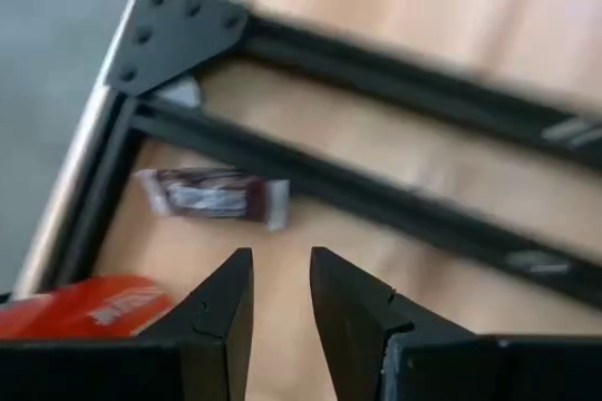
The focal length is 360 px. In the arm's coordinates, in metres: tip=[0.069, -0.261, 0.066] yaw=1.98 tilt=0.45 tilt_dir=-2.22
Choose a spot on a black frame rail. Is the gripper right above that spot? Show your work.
Black frame rail: at (182, 35)
Going straight down, the gripper lands at: (308, 242)
Gap right in the picture ≈ -0.059 m
Gap up in the picture ≈ 0.102 m
Picture right, in the arm's axes = (cos(yaw), sin(yaw)) = (cos(1.98), sin(1.98)) = (-0.398, 0.917)
Picture up, in the arm's axes = (-sin(yaw), cos(yaw)) = (-0.917, -0.398)
Move = gap right × picture right + gap up × picture up = -0.059 × (-0.398, 0.917) + 0.102 × (-0.917, -0.398) = (-0.070, -0.095) m
New position = tip + move = (0.069, -0.261) + (-0.070, -0.095) = (-0.001, -0.356) m
Length of the move = √((-0.070)² + (-0.095)²) = 0.118 m
Lined up (within 0.02 m)? 0.118 ≥ 0.02, so no
